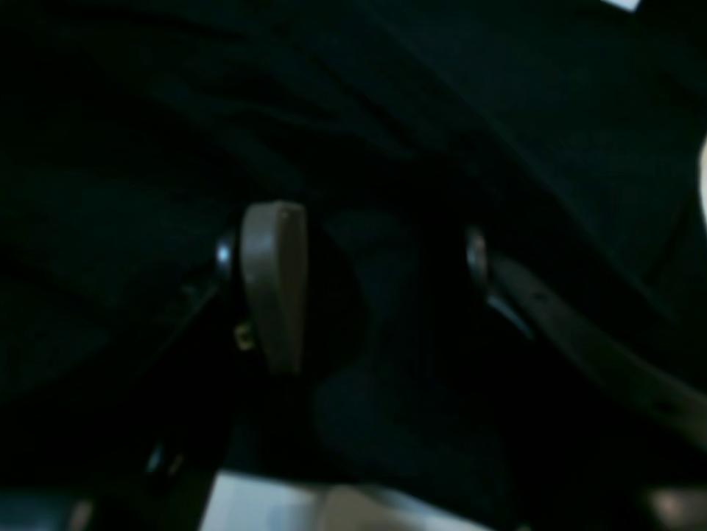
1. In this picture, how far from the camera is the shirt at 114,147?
From where the picture was taken, the shirt at 114,147 is about 4.8 inches away.
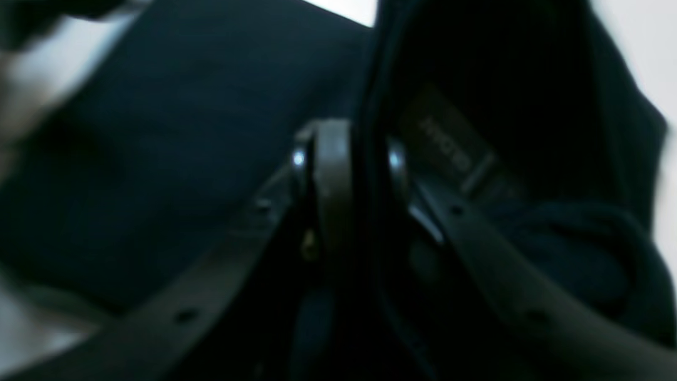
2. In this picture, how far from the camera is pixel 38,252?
From where the picture was taken, pixel 38,252 is about 7.5 inches away.
